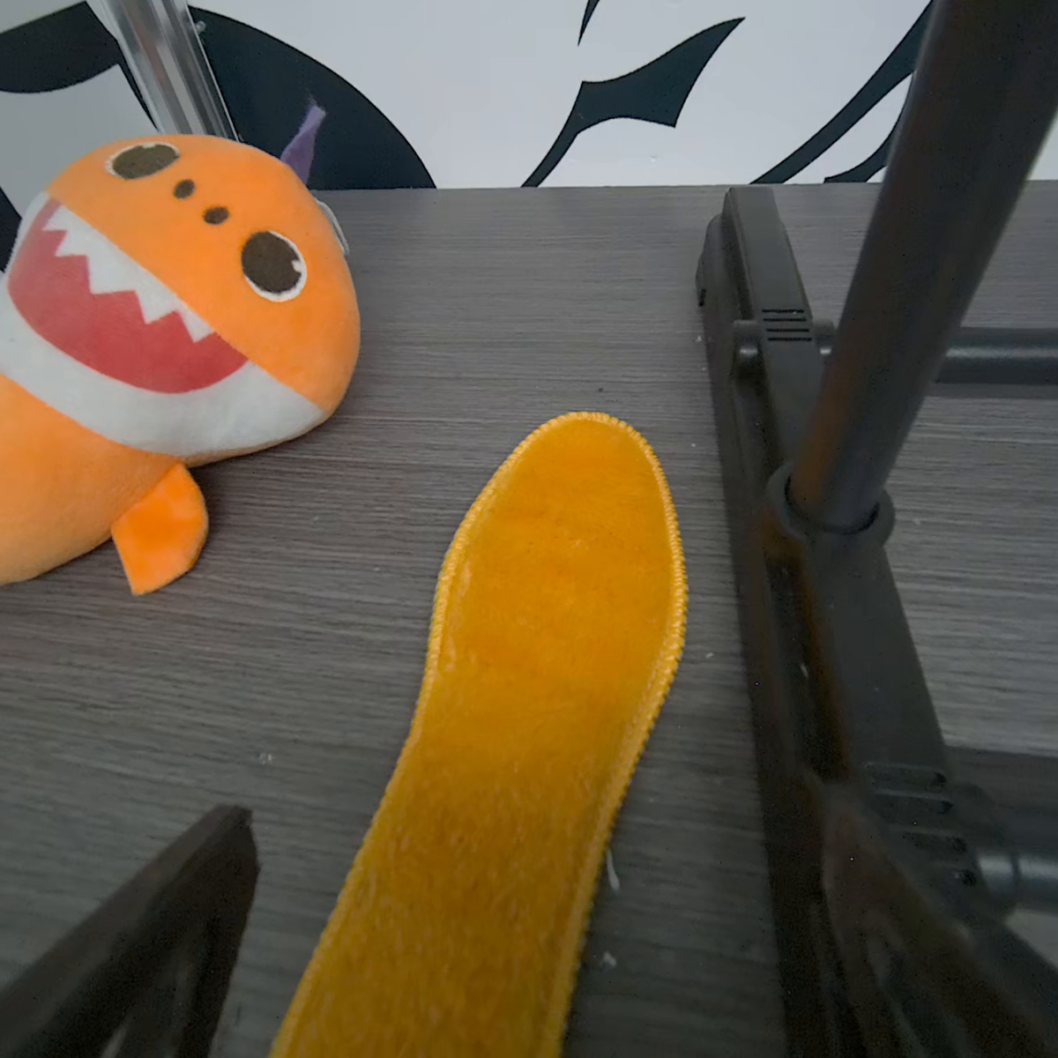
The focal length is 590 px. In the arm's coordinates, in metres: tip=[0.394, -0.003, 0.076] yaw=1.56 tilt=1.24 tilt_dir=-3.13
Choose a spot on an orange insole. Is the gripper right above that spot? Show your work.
Orange insole: pixel (540, 686)
Where the gripper would land: (541, 923)
Gap right in the image ≈ 0.001 m
Gap up in the image ≈ 0.053 m
Image right, in the arm's axes = (cos(yaw), sin(yaw)) = (cos(1.56), sin(1.56)) = (0.011, 1.000)
Image up, in the arm's axes = (-sin(yaw), cos(yaw)) = (-1.000, 0.011)
Move = gap right · image right + gap up · image up = 0.001 · (0.011, 1.000) + 0.053 · (-1.000, 0.011) = (-0.053, 0.002) m
Goal = tip + move = (0.394, -0.003) + (-0.053, 0.002) = (0.341, -0.001) m
Length of the move = √((-0.053)² + 0.002²) = 0.053 m
Lined up (within 0.02 m)? 0.053 ≥ 0.02, so no
